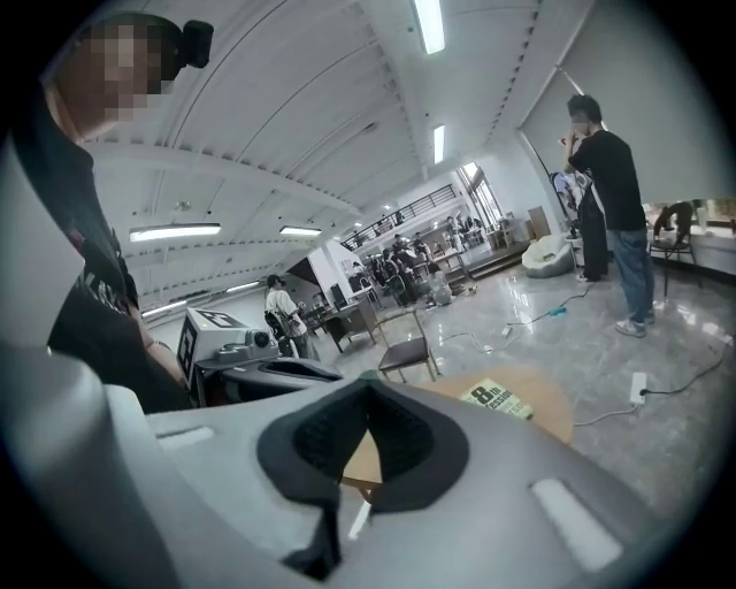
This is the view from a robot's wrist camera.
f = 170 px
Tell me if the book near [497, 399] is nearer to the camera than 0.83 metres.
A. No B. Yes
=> B
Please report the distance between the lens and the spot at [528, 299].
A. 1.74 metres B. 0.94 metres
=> A
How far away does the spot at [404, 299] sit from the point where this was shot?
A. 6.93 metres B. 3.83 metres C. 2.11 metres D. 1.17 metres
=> B
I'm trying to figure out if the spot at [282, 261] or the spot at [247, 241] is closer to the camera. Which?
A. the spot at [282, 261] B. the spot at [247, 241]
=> B
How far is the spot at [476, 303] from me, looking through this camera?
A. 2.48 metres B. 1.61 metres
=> A
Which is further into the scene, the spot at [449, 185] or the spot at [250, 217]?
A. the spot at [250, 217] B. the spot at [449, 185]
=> B
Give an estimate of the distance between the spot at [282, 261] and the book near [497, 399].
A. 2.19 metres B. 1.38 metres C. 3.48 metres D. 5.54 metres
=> D
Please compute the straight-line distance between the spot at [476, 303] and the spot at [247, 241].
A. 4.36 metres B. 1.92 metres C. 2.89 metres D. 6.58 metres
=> A
